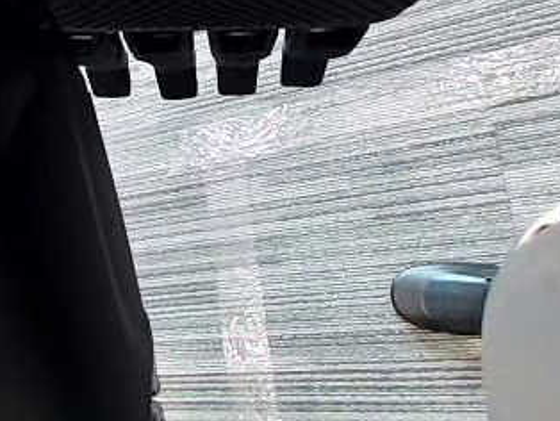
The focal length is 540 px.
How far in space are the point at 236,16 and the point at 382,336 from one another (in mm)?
561

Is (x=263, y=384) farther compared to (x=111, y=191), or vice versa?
(x=263, y=384)

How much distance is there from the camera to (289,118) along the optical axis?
2.068ft

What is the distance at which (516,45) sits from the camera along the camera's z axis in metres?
0.582

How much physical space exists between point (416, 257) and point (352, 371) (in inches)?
5.40

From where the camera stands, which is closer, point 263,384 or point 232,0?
point 232,0

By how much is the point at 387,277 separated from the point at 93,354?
0.555 metres

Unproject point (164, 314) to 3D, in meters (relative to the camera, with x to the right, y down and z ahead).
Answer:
(-0.141, 0.128, 0.650)

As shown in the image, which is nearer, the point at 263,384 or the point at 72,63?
the point at 72,63

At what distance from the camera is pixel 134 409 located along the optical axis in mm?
68

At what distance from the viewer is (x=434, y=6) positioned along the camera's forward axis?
602 millimetres

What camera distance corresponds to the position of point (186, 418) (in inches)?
25.10

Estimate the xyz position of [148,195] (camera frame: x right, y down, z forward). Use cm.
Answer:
(-16.6, -1.9, 66.6)

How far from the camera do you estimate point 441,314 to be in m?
0.552

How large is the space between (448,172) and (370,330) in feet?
0.600

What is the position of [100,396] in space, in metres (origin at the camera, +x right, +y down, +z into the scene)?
(-0.021, 0.022, 0.061)

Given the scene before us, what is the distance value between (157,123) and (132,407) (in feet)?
2.073

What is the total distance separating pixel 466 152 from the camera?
0.585 meters

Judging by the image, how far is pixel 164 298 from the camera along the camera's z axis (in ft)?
2.138

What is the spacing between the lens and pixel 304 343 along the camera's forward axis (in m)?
0.611

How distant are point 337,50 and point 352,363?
52.9 centimetres
